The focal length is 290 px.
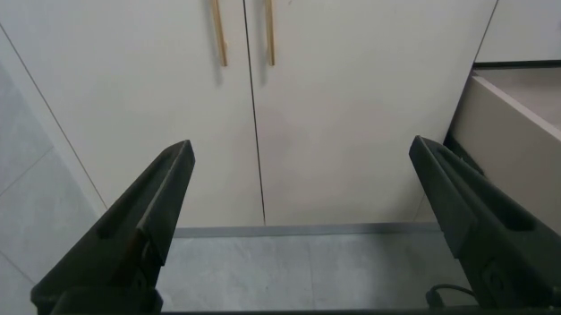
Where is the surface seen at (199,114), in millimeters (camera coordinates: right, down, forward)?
(-160, -86, 588)

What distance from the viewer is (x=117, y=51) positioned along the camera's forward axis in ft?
1.678

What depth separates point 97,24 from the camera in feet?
1.589

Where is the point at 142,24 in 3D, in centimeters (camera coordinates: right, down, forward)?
(-22.7, -21.9, 48.5)

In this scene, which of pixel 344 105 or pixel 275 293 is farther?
pixel 275 293

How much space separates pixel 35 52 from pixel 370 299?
35.04 inches

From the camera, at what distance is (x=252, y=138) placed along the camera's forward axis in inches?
24.63

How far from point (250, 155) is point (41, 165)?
428 millimetres

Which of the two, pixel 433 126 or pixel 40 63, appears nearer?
pixel 40 63

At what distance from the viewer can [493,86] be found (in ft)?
1.739

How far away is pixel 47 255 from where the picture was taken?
61.6 cm

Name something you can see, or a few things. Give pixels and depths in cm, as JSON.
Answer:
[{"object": "double cabinet doors", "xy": [256, 103], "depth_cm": 57.6}]

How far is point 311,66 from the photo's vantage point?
53.1 centimetres

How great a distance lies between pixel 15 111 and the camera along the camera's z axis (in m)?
0.549

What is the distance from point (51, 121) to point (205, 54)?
0.361 metres

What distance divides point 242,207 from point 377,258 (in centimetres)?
41.4

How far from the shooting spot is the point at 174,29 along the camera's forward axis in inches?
19.26
